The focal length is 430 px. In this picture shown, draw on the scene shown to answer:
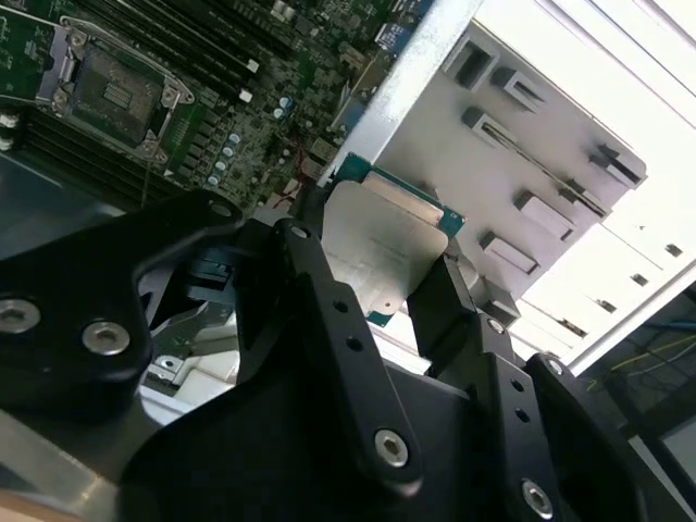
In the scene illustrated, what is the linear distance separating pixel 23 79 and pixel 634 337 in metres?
1.71

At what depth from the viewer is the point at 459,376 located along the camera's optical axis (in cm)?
10.7

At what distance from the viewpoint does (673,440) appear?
1.27 m

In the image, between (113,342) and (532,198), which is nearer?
(113,342)

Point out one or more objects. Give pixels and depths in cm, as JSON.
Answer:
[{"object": "cpu", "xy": [383, 241], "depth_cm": 14.1}]

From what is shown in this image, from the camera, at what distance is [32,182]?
34.2 centimetres

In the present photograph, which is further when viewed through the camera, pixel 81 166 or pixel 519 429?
pixel 81 166

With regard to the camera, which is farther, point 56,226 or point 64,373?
point 56,226

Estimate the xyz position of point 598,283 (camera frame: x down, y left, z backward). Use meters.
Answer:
(0.025, -0.253, -0.428)

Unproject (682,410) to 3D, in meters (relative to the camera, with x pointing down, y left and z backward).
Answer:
(0.465, -1.030, -1.305)

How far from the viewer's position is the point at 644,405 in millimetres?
1607

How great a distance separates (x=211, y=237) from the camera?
96 millimetres

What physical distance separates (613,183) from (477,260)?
0.13 meters

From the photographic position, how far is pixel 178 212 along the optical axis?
95 millimetres

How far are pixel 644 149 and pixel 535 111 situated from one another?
12.0 centimetres

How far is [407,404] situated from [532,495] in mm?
24

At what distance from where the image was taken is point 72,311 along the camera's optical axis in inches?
2.44

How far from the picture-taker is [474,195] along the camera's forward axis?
37.7 centimetres
